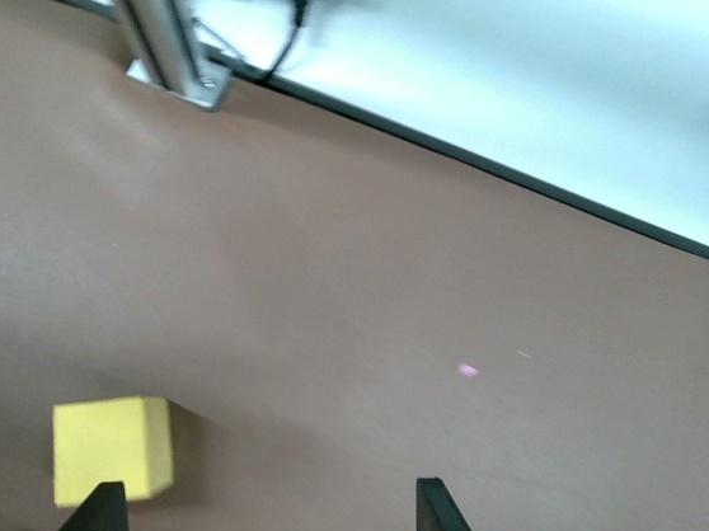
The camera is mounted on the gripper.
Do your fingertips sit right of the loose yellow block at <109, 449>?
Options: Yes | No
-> Yes
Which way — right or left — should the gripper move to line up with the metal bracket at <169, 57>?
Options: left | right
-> left
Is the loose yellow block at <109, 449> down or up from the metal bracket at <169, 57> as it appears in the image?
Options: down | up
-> down
